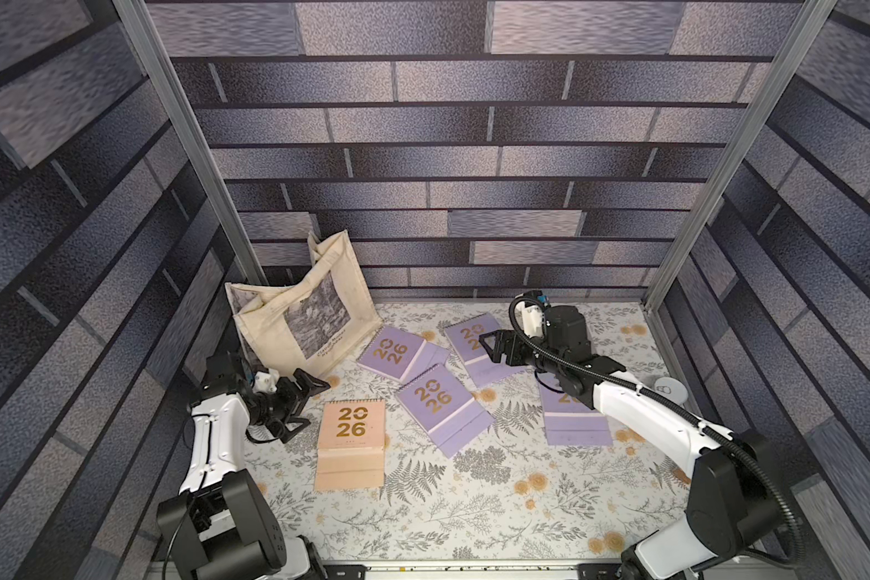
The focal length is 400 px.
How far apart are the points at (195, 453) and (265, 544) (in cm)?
14.7
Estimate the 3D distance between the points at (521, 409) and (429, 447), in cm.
24.8
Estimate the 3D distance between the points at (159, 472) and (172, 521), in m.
0.48
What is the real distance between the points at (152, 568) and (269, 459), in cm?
27.8
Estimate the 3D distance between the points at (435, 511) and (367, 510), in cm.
14.4
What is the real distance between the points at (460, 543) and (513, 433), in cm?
27.8
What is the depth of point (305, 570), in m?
0.64
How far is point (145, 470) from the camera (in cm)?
75.7
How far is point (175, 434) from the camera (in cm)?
84.0
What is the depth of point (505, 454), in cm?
92.8
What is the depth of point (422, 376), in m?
1.05
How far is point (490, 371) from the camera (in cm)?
107.1
